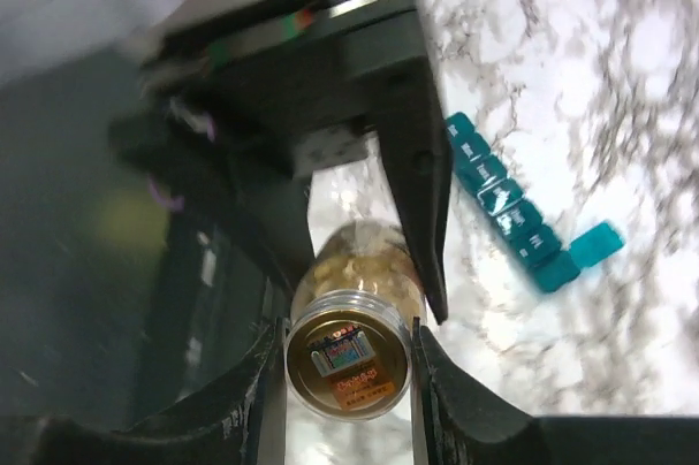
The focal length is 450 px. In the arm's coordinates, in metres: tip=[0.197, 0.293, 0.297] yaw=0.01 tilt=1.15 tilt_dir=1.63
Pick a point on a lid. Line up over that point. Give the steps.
Lid: at (347, 348)
Going straight down, the gripper lands at: (353, 338)
Gap right in the picture ≈ 0.000 m
Gap up in the picture ≈ -0.005 m
Picture right, in the arm's axes = (cos(yaw), sin(yaw)) = (cos(0.01), sin(0.01)) = (1.000, 0.010)
Picture up, in the arm's axes = (-sin(yaw), cos(yaw)) = (-0.010, 1.000)
Move = gap right * picture right + gap up * picture up = 0.000 * (1.000, 0.010) + (-0.005) * (-0.010, 1.000) = (0.000, -0.005) m
New position = tip + move = (0.197, 0.293) + (0.000, -0.005) = (0.197, 0.288) m
Length of the move = sqrt(0.000^2 + (-0.005)^2) = 0.005 m
Already lined up (within 0.02 m)? 0.005 < 0.02, so yes
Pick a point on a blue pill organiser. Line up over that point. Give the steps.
Blue pill organiser: at (551, 265)
Going straight down, the gripper lands at: (353, 338)
Gap right in the picture ≈ 0.143 m
Gap up in the picture ≈ 0.103 m
Picture right, in the arm's axes = (cos(yaw), sin(yaw)) = (cos(0.01), sin(0.01)) = (1.000, 0.010)
Picture up, in the arm's axes = (-sin(yaw), cos(yaw)) = (-0.010, 1.000)
Move = gap right * picture right + gap up * picture up = 0.143 * (1.000, 0.010) + 0.103 * (-0.010, 1.000) = (0.142, 0.104) m
New position = tip + move = (0.197, 0.293) + (0.142, 0.104) = (0.339, 0.397) m
Length of the move = sqrt(0.142^2 + 0.104^2) = 0.176 m
Already lined up (within 0.02 m)? 0.176 >= 0.02, so no
